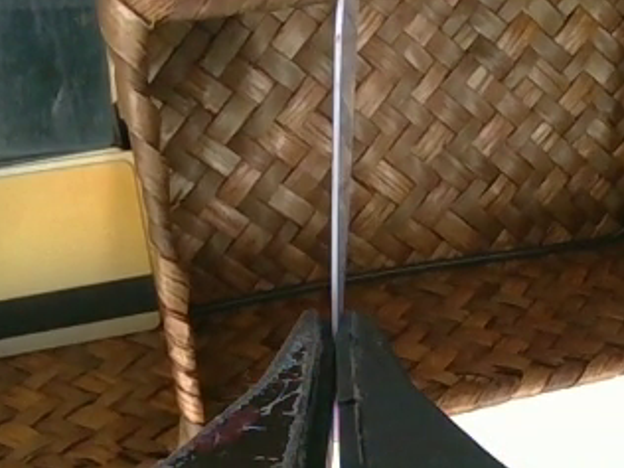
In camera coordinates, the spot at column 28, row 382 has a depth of 22.4 centimetres.
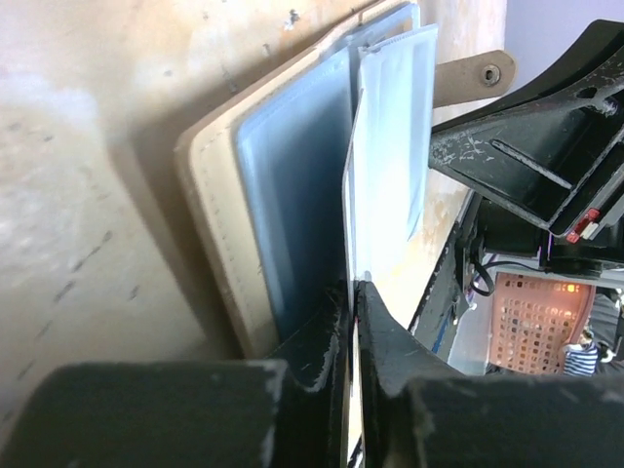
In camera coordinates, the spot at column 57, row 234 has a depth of 6.7 centimetres.
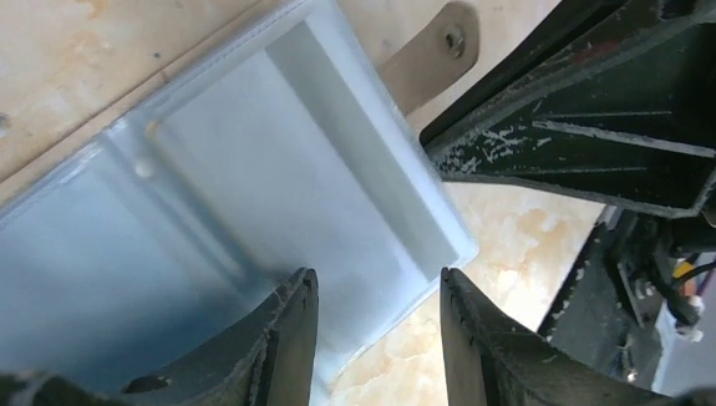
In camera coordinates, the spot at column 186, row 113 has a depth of 13.3 centimetres.
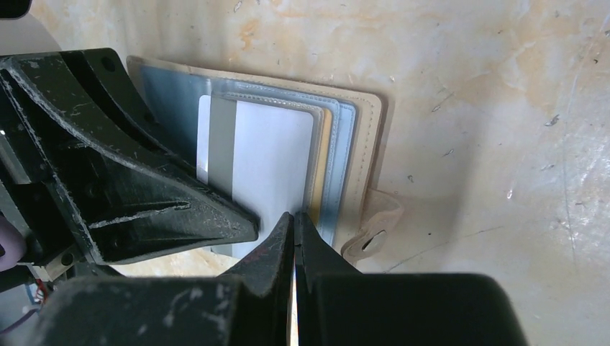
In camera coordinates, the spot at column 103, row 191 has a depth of 15.4 centimetres.
